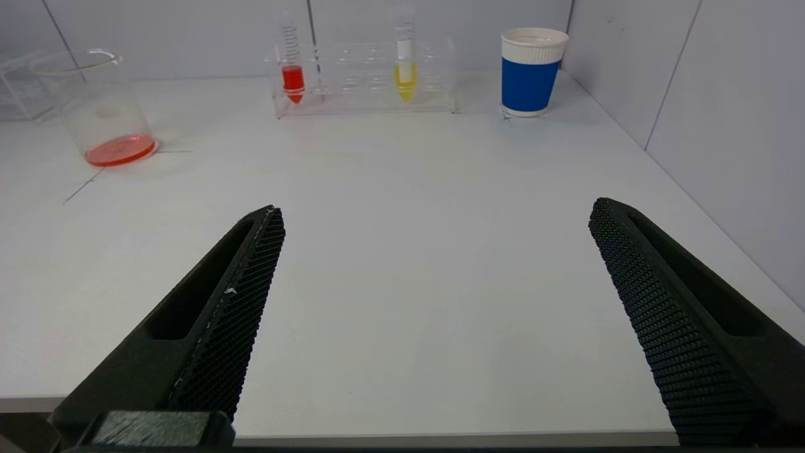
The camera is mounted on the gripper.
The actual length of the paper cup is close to 11.0 centimeters.
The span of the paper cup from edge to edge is 6.3 centimeters.
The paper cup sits 45.8 centimeters from the camera.
